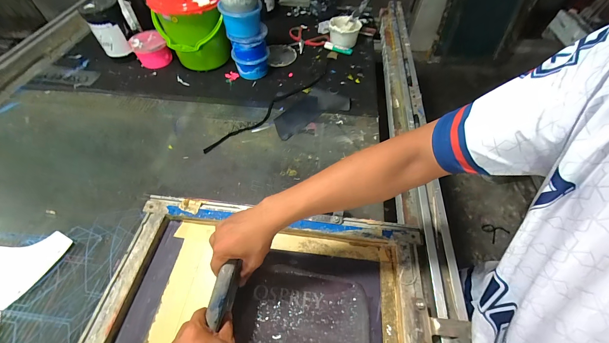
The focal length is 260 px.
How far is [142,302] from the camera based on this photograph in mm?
456

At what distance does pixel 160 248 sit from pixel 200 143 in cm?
26.5

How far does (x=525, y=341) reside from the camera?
237 mm

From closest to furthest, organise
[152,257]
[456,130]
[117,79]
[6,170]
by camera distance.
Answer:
[456,130], [152,257], [6,170], [117,79]

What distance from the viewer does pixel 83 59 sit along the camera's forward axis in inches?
33.91

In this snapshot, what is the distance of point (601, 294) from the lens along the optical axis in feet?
0.572

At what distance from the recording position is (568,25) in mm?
1198

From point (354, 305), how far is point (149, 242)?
40.0 cm

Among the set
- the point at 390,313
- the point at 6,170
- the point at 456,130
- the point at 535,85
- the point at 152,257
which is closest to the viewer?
the point at 535,85

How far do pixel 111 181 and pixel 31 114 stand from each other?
1.306 feet

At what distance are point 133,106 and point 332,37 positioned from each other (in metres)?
0.694

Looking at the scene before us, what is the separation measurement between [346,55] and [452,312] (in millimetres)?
839

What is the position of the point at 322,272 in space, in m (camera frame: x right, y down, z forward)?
(0.035, 0.190, 0.484)

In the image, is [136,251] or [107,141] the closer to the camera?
[136,251]

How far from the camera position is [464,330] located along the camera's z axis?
1.318 ft

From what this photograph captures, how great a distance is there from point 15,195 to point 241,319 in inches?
22.93

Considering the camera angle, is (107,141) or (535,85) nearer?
(535,85)

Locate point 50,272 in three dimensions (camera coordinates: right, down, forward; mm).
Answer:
(-477, 189, 483)

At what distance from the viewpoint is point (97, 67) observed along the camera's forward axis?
33.15 inches

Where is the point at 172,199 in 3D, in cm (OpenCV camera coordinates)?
(-28.1, 6.0, 54.7)

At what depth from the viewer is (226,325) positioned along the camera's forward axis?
1.158 ft

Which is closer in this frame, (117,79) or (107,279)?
(107,279)

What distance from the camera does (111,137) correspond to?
65.7 centimetres
